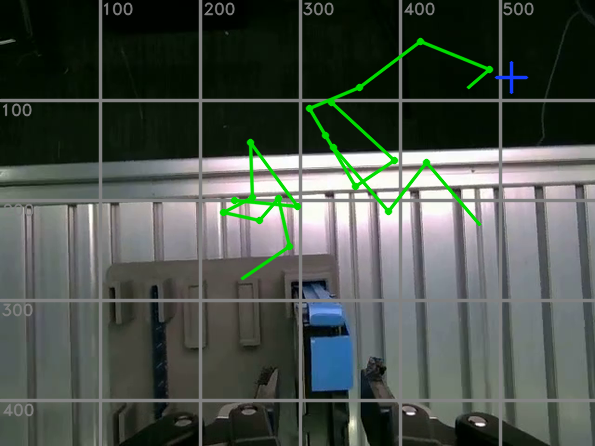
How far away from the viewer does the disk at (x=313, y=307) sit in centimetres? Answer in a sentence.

The distance between the lens and the disk at (x=313, y=307) is 18.6cm.

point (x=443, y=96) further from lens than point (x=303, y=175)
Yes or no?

yes

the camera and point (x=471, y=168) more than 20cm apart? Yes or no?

yes

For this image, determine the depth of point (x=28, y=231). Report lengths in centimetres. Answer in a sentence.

Relative to the camera, point (x=28, y=231) sits at a depth of 33.3cm.

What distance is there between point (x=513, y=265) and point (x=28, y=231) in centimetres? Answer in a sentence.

The segment joining point (x=513, y=265) and point (x=28, y=231) has a length of 45.0cm.

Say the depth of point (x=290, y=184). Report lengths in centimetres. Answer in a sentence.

Along the camera's viewing axis, point (x=290, y=184) is 34.0cm out.

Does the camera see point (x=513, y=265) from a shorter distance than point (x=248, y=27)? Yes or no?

yes

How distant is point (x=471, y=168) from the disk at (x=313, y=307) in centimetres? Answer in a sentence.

The actual distance between the disk at (x=313, y=307) and point (x=471, y=168) is close to 24.2cm.

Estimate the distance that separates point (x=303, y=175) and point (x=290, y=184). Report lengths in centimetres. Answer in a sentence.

Measured in 3D, the distance from point (x=303, y=175) to point (x=290, y=184) is 1.5cm.

